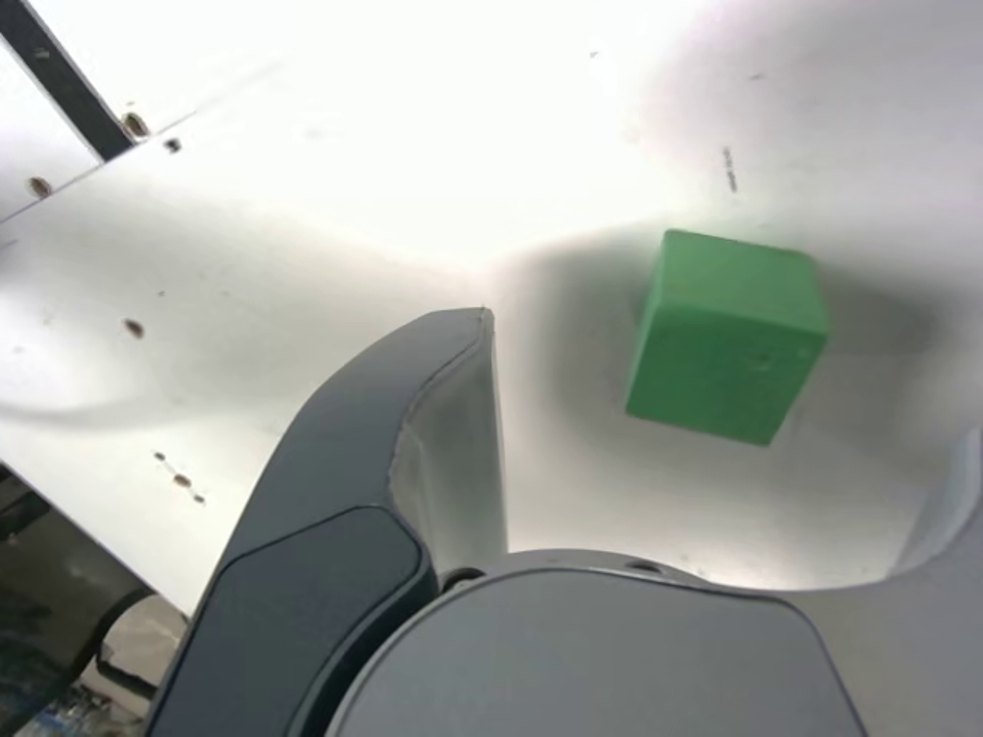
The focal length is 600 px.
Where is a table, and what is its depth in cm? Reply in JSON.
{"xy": [309, 185], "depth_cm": 19.8}
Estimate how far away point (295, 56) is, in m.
0.17
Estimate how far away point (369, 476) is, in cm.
8.1
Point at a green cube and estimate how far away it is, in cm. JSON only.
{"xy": [725, 335], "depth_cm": 14.4}
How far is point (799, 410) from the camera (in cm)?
20.0
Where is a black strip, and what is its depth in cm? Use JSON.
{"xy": [62, 82], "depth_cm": 19.9}
